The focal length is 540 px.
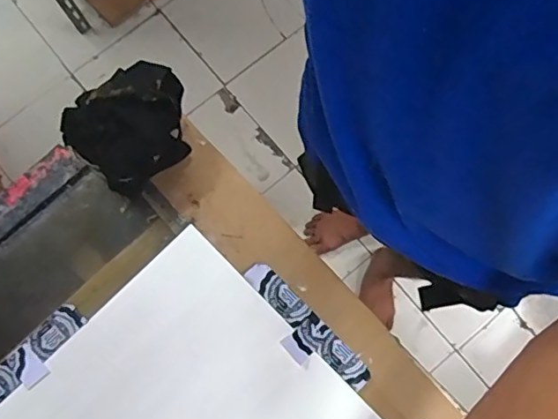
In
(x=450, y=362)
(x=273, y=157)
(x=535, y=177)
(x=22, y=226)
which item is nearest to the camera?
(x=535, y=177)

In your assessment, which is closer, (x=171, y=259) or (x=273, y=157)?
(x=171, y=259)

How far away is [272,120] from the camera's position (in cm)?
140.9

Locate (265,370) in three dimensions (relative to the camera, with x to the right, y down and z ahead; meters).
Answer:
(-0.013, 0.158, 0.531)

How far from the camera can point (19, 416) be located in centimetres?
51.4

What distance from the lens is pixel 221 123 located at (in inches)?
56.57

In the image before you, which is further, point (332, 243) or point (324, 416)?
point (332, 243)

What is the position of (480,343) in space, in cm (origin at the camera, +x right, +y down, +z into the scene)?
(48.3, 32.1, 129.8)

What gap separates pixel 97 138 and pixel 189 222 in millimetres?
125

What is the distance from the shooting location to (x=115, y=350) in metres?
0.533

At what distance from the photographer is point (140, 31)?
150.9cm

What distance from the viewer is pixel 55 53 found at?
143.9 cm

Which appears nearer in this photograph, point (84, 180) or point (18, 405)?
point (18, 405)

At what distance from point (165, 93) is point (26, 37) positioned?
3.363 feet

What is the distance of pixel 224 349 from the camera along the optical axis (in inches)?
21.10

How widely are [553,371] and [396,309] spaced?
99.7 centimetres

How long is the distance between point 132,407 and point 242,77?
1.108m

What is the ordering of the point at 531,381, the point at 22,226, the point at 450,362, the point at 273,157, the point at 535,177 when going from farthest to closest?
the point at 273,157, the point at 450,362, the point at 22,226, the point at 531,381, the point at 535,177

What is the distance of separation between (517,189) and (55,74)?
144.4 centimetres

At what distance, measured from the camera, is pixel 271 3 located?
1533 millimetres

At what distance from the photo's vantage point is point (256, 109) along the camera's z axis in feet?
4.740

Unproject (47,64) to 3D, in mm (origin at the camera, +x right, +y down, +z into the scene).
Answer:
(-611, -381, 1429)

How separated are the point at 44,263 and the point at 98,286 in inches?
2.42
